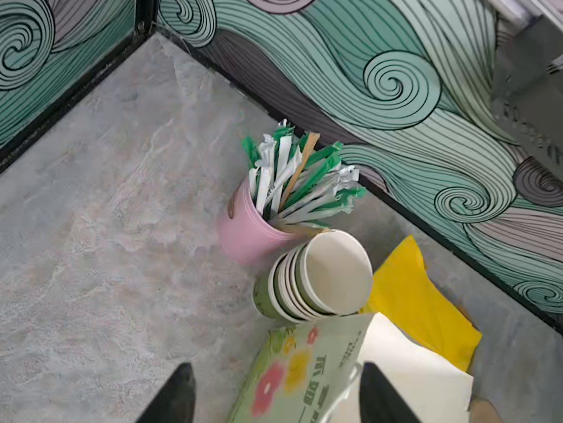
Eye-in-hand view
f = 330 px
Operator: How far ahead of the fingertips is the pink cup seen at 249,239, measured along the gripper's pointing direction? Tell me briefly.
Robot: I'd say 31.2 centimetres.
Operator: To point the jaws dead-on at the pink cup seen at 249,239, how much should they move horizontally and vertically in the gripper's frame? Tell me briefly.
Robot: You'd move 3.8 centimetres left and 18.3 centimetres down.
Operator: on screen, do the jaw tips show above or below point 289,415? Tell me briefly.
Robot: The jaw tips appear above point 289,415 in the picture.
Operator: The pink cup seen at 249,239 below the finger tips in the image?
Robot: No.
